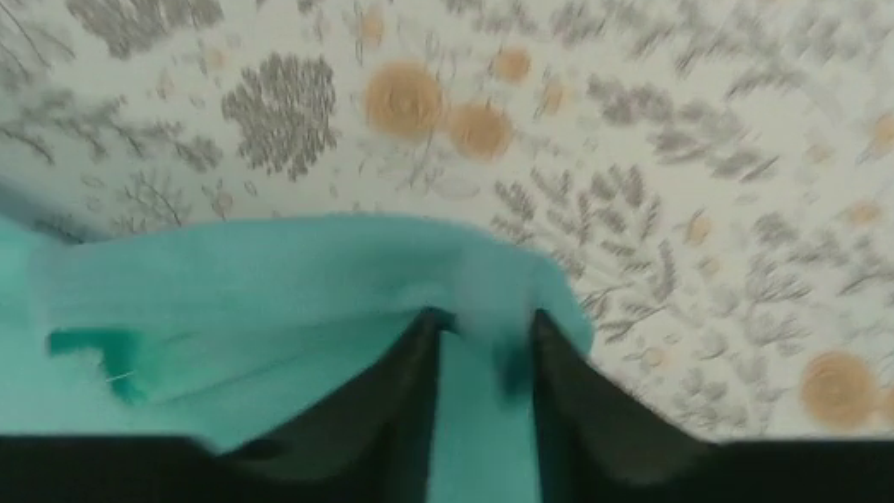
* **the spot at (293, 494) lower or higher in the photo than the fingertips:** lower
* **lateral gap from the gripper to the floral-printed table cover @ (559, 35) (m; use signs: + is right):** 0.036
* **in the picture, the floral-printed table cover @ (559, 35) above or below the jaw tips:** above
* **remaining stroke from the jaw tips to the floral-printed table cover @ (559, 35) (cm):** 22.0
